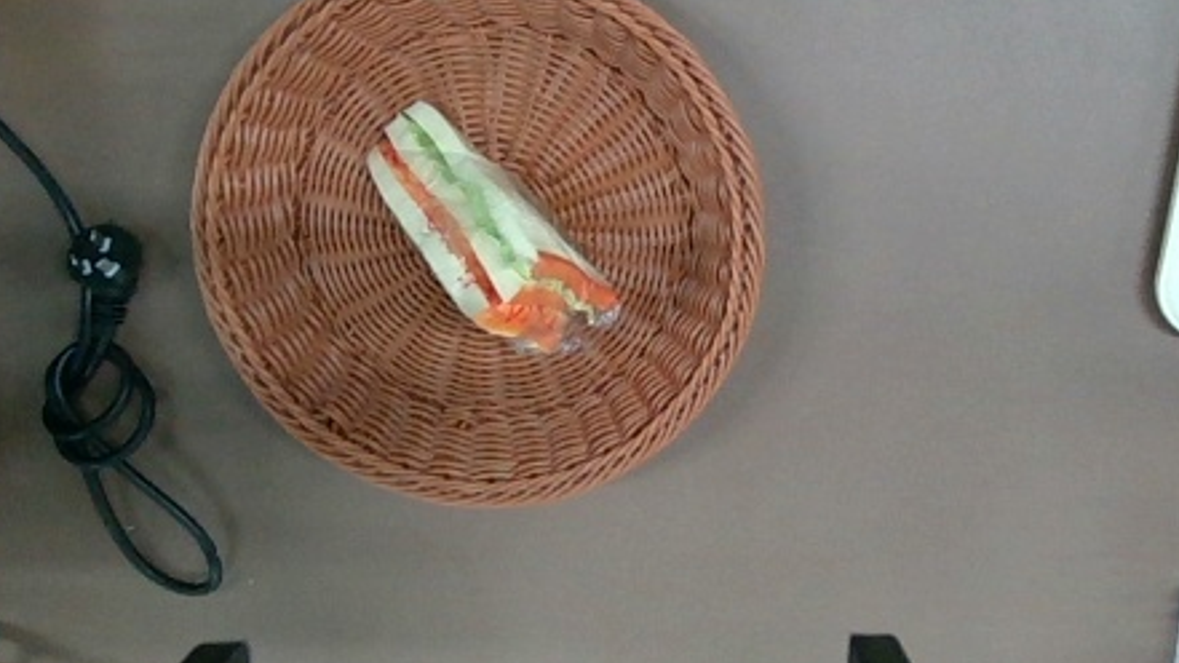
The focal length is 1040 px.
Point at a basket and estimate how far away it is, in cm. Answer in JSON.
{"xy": [568, 81], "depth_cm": 55.8}
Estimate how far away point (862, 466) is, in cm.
62.2
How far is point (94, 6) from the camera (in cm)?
56.0
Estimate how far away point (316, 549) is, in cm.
62.4
